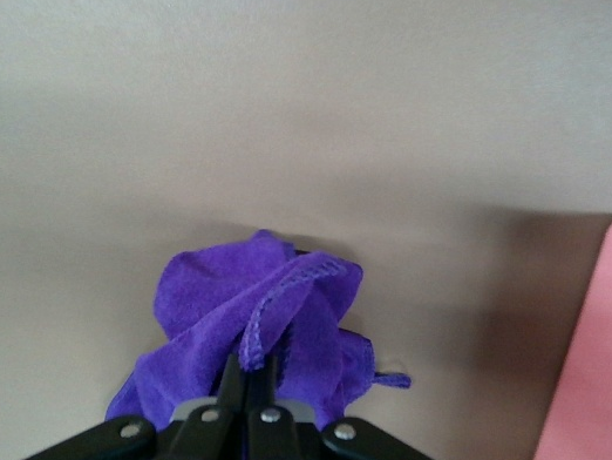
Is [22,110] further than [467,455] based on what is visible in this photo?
No

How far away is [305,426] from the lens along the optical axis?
4.82 inches

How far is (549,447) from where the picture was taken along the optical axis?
29.4cm

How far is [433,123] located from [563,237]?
0.10 metres

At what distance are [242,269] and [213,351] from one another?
7.3 centimetres

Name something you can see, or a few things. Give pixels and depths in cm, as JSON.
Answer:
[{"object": "cloth", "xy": [258, 326], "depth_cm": 15.3}]

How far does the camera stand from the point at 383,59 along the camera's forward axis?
0.24m

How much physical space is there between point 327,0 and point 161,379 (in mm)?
199

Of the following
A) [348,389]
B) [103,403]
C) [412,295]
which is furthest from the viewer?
[103,403]

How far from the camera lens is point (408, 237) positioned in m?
0.27

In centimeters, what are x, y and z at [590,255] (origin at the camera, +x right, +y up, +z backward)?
(16.5, -1.4, -27.0)

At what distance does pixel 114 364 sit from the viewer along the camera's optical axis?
11.68 inches

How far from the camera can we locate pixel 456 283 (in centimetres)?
27.7

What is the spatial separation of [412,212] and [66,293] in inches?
8.68

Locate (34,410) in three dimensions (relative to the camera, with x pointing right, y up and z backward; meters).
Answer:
(-0.190, -0.126, -0.310)

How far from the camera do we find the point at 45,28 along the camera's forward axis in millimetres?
236

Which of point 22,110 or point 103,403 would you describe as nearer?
point 22,110

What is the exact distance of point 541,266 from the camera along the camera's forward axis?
0.896 ft
